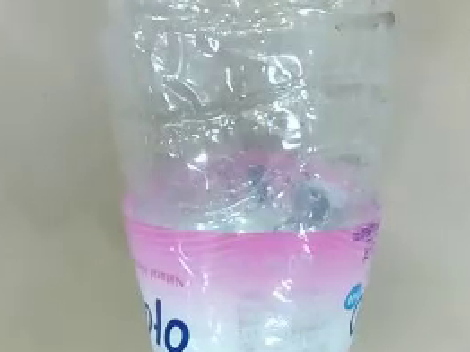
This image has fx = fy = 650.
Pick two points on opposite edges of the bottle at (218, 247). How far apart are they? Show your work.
Real size: about 4.2 cm
Edges: (132, 249), (372, 244)
Apparent size = sqrt((372 - 132)^2 + (249 - 244)^2) = 240 px
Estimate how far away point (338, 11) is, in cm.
9.9
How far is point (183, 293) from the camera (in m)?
0.107
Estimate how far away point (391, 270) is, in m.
0.173
